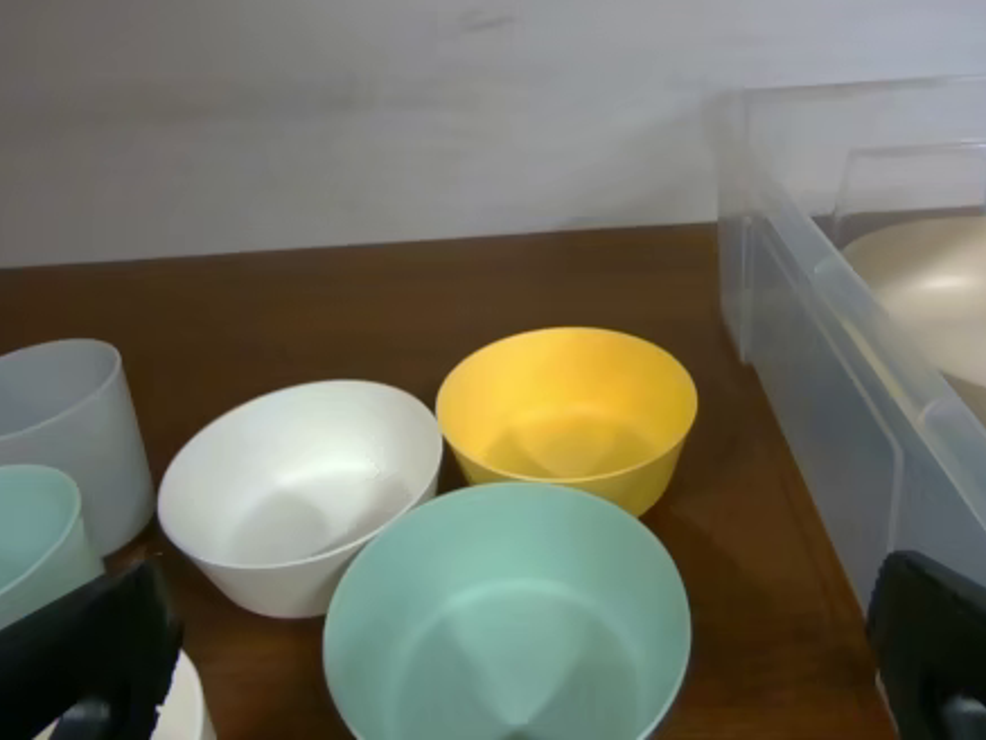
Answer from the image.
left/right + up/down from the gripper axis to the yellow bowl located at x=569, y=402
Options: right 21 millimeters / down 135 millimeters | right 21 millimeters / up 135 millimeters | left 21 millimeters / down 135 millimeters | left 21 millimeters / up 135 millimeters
right 21 millimeters / down 135 millimeters
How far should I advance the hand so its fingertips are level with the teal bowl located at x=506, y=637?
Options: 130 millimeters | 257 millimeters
130 millimeters
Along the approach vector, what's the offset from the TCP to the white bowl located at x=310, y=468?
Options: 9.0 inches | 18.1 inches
9.0 inches
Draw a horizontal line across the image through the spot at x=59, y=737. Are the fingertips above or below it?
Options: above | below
above
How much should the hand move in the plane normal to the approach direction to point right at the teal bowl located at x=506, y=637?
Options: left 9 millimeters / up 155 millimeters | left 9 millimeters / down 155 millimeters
left 9 millimeters / down 155 millimeters
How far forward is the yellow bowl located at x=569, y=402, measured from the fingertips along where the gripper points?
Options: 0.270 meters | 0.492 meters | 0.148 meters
0.270 meters
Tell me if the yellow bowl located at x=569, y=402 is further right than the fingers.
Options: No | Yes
Yes
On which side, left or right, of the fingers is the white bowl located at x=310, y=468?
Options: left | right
left
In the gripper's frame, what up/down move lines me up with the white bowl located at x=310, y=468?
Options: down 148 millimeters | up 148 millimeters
down 148 millimeters
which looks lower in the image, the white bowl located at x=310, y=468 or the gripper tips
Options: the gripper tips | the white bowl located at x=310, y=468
the gripper tips
